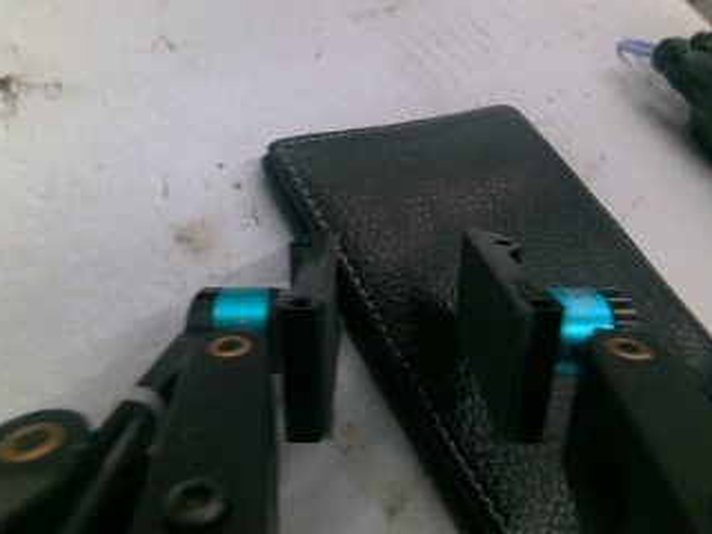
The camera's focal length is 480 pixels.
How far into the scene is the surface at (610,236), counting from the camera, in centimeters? About 15.9 cm from the camera.
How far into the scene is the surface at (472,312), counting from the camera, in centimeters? About 9.5 cm from the camera.
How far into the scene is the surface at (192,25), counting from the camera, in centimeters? About 13.6 cm from the camera.
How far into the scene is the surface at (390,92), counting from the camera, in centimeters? About 16.2 cm from the camera.
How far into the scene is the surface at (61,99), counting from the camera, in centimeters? About 10.8 cm from the camera.
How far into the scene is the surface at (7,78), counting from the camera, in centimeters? About 10.4 cm from the camera.
